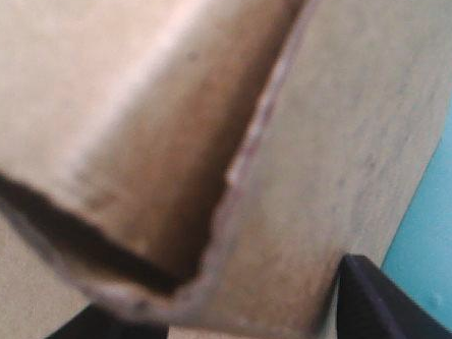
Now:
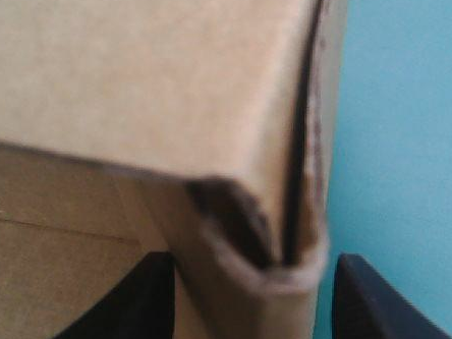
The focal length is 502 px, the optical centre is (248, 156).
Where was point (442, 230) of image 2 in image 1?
out of view
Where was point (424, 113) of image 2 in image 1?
out of view
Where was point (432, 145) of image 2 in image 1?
out of view
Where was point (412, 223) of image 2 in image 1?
out of view
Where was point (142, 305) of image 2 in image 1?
on the gripper
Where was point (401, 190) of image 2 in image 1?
out of view
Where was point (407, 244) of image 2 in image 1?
out of view
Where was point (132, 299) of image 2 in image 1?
on the gripper
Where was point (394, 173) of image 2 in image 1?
out of view
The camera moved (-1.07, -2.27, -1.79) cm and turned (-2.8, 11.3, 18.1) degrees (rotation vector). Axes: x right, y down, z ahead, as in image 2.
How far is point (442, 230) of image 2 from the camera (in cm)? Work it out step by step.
In image 1: out of view, so can't triangulate
Estimated depth ≈ 23.8 cm
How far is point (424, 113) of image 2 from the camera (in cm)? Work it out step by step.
In image 1: out of view, so can't triangulate
Estimated depth ≈ 24.6 cm
